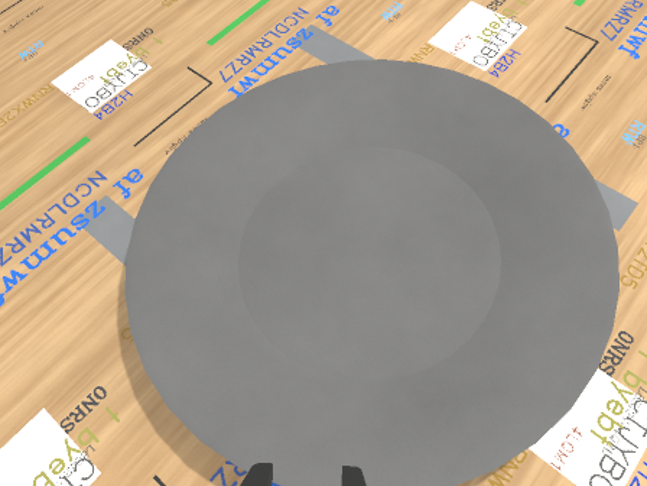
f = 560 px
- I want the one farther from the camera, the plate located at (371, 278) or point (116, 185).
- Point (116, 185)
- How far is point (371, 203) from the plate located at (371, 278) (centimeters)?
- 4.1 centimeters
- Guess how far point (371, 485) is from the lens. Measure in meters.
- 0.199 meters
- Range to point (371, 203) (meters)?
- 0.275 meters
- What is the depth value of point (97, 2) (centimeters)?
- 37.7 centimeters
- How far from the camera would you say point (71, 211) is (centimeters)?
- 29.6 centimeters
